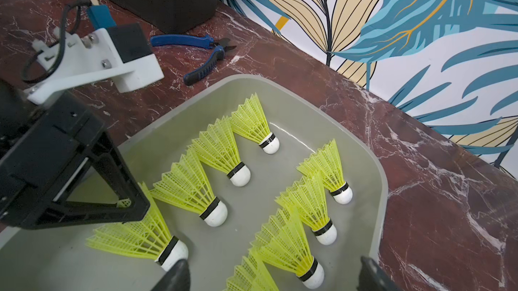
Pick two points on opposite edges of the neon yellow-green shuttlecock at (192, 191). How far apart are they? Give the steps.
Actual size ~ 7.6 cm
Edges: (170, 169), (223, 222)
Size in pixels = sqrt((223 - 170)**2 + (222 - 169)**2) = 75 px
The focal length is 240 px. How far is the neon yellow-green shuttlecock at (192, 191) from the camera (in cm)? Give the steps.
Depth = focal length * actual size / size in pixels = 240 * 7.6 / 75 = 24.3 cm
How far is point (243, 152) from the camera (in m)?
0.34
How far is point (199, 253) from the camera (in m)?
0.25
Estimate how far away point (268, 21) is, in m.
0.62
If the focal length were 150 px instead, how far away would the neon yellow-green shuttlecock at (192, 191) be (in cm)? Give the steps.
Depth = focal length * actual size / size in pixels = 150 * 7.6 / 75 = 15.2 cm
